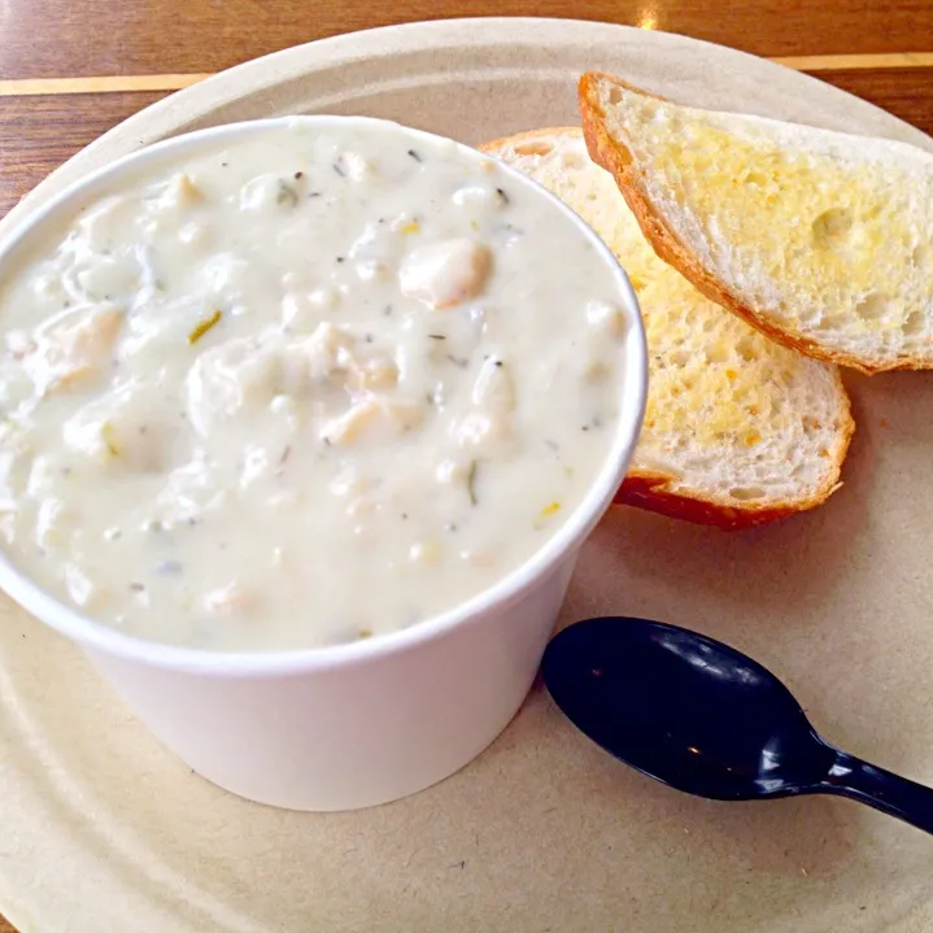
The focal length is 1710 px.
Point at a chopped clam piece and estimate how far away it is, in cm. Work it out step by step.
Location: (445, 273)
Edge pixels: (399, 284), (491, 261)
Size in pixels = sqrt((491 - 399)^2 + (284 - 261)^2) = 95 px
Real size ≈ 1.5 cm
Depth = focal length * real size / size in pixels = 1710 * 1.5 / 95 = 27.0 cm
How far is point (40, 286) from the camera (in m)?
0.264
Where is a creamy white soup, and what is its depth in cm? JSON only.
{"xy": [295, 392], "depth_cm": 25.1}
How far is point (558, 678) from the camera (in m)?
0.294
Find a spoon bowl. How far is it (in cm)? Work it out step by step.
Location: (685, 709)
Edge pixels: (548, 649), (828, 771)
Size in pixels = sqrt((828 - 548)^2 + (771 - 649)^2) = 305 px
Real size ≈ 5.1 cm
Depth = focal length * real size / size in pixels = 1710 * 5.1 / 305 = 28.6 cm
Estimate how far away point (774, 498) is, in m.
0.324
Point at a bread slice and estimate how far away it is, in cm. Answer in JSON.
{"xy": [809, 229], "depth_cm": 35.3}
